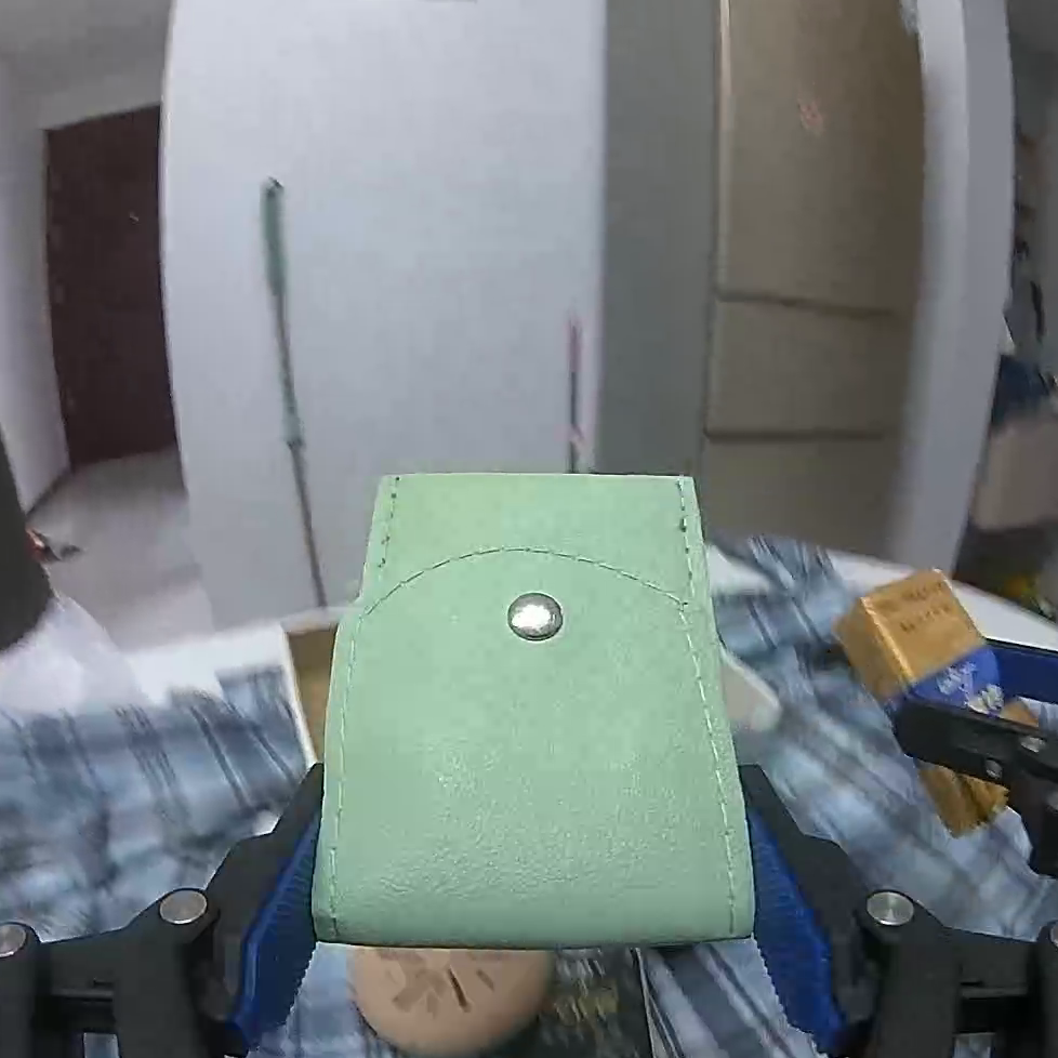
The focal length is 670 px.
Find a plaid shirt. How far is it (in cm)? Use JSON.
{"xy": [58, 824], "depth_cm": 24.7}
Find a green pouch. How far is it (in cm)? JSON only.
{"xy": [533, 790], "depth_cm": 10.2}
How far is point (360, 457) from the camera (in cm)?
139.1
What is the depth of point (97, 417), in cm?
323.4
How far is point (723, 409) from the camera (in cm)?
109.3
